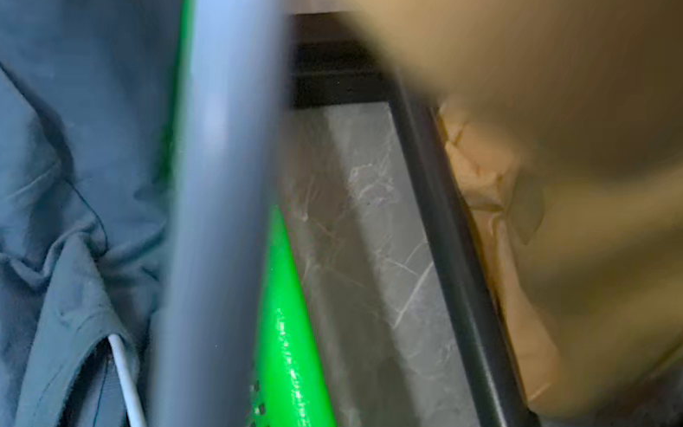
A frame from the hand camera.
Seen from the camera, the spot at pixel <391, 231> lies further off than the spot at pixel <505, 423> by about 6.4 cm.
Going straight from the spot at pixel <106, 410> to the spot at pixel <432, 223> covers 19.1 cm.
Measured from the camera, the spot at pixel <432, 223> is 31.7 cm away.
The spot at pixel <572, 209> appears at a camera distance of 22.3 cm.
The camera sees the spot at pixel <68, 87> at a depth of 22.9 cm.
